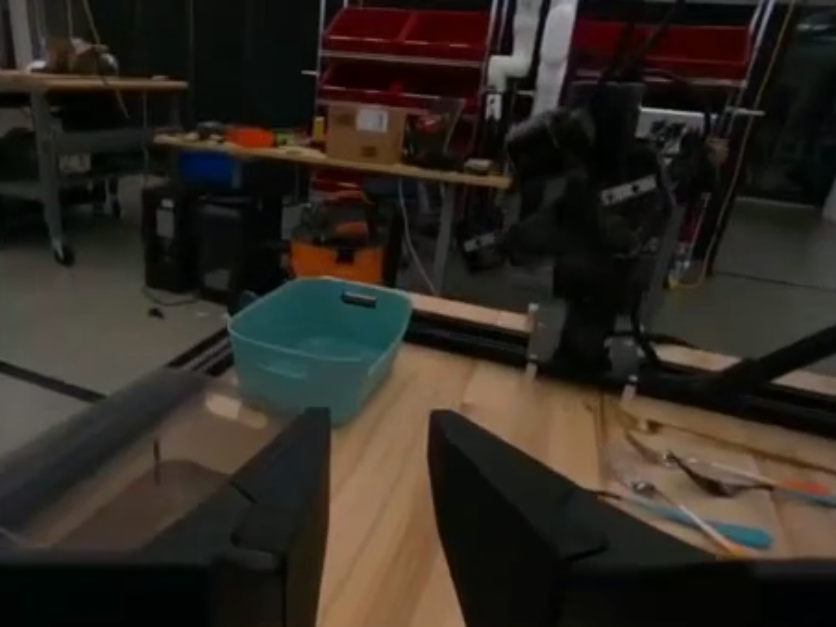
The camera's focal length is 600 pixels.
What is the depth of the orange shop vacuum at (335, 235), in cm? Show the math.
Physical size ≈ 44.4 cm
Opposite edges: (293, 233), (385, 238)
Apparent size = √((385 - 293)² + (238 - 233)²) = 92 px
Depth = focal length · physical size / apparent size = 600 · 44.4 / 92 = 289.6 cm
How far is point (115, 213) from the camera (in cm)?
454.3
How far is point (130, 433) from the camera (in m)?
0.499
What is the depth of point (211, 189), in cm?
313.6
